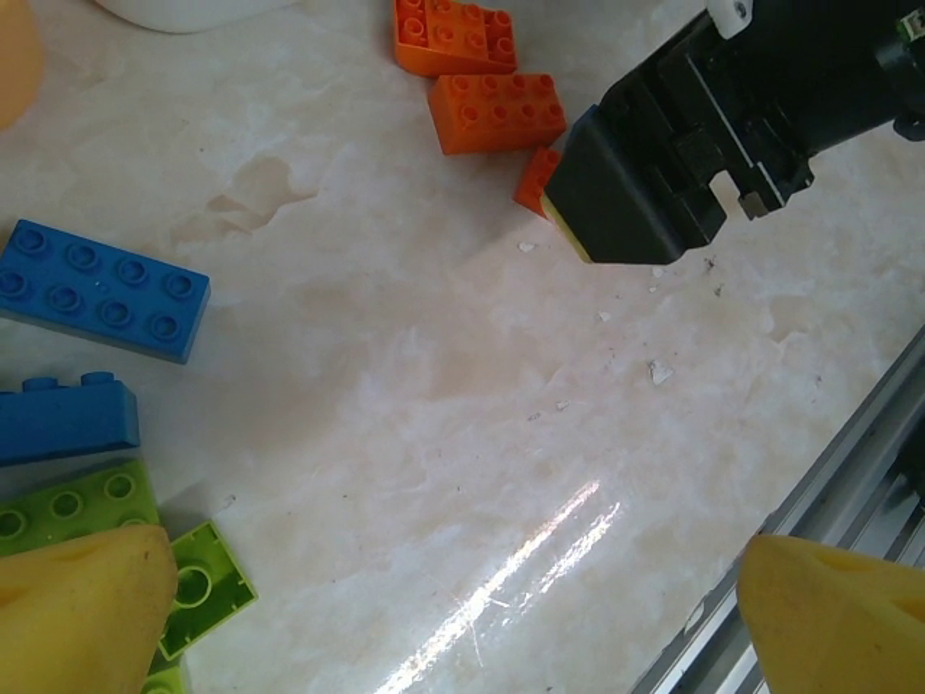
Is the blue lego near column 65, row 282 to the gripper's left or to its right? The side of the gripper that the blue lego near column 65, row 282 is on is the left.
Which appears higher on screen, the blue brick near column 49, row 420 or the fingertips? The blue brick near column 49, row 420 is higher in the frame.
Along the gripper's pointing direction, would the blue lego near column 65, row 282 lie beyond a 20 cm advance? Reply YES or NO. NO
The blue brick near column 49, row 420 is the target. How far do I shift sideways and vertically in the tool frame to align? The alignment correction needed for the blue brick near column 49, row 420 in gripper coordinates is 12.5 cm to the left and 2.2 cm down.
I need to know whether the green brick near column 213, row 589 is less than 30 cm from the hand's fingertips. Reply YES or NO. YES
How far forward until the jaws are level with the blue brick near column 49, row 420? The forward distance from the fingertips along the approach axis to the blue brick near column 49, row 420 is 7.5 cm.
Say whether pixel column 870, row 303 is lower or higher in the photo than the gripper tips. In the photo, pixel column 870, row 303 appears higher than the gripper tips.
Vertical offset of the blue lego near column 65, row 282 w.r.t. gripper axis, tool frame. In the gripper frame, the vertical correction needed to align with the blue lego near column 65, row 282 is 0.9 cm up.
